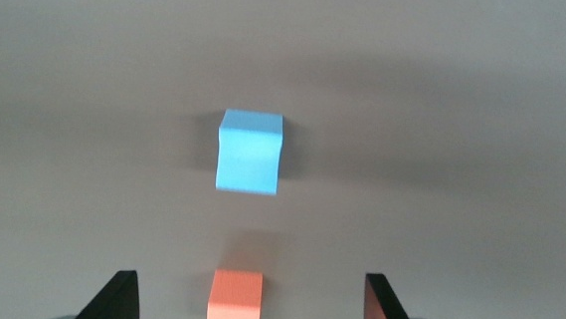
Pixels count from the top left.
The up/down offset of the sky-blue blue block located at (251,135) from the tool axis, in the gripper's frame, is 1.7 in up.
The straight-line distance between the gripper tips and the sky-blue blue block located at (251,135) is 8.0 in.
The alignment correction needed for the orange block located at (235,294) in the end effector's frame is 1.6 in to the left and 6.1 in down.
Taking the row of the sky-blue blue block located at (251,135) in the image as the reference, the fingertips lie below it.
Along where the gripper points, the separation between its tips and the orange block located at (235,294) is 10.8 in.
